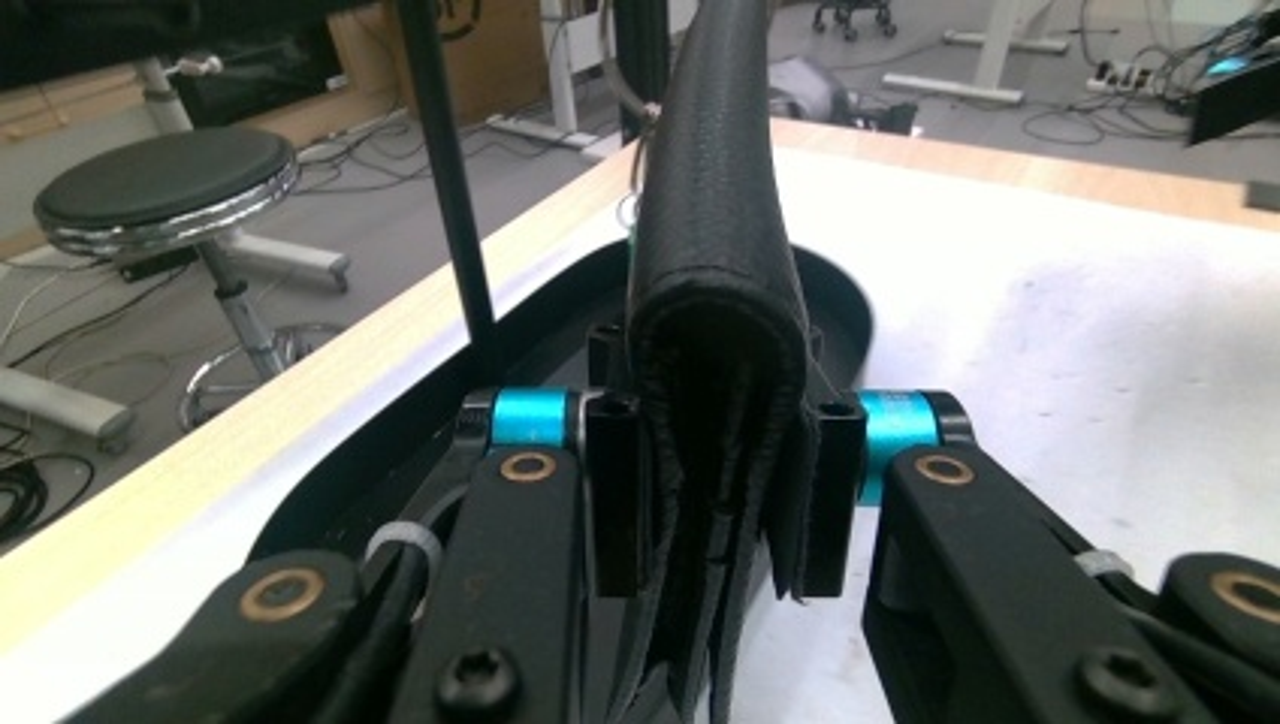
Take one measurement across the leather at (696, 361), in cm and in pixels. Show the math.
True span ≈ 2.0 cm
Edges: (633, 359), (805, 365)
Span in pixels = √((805 − 633)² + (365 − 359)²) = 172 px
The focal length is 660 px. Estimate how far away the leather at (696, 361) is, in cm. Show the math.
Distance from the camera = focal length × true span / span in pixels = 660 × 2.0 / 172 = 7.7 cm
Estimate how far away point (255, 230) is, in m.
1.877
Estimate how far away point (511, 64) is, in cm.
244.4
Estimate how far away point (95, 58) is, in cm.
12.8
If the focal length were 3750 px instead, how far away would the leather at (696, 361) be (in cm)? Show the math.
Distance from the camera = focal length × true span / span in pixels = 3750 × 2.0 / 172 = 43.6 cm
